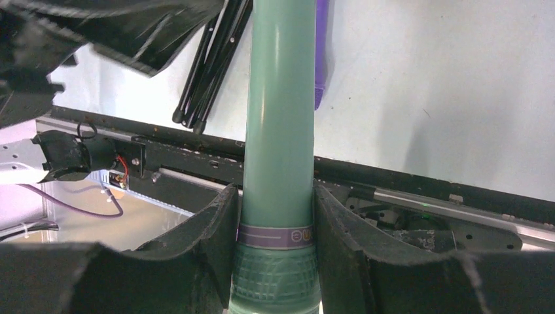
Quick sanity check: the mint-green microphone at (279, 98) more than 8.3 inches out from the camera? No.
Quick check: how far is the mint-green microphone at (279, 98) from the point at (88, 137), in inches? ~25.1 inches.
How far is it from the point at (463, 104) over to the point at (453, 48), in inches? ~2.5 inches.
the depth at the point at (88, 137), in inches? ~23.9 inches.
